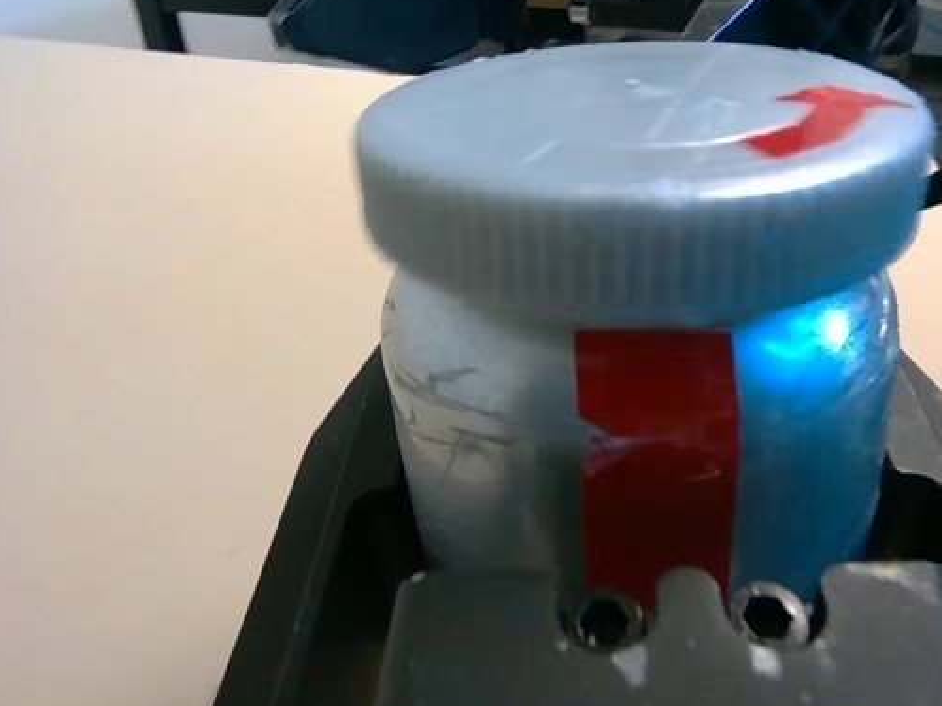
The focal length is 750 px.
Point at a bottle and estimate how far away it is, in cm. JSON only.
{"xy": [657, 446], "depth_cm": 7.4}
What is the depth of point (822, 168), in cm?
6.9
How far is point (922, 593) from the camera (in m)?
0.068
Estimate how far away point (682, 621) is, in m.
0.067
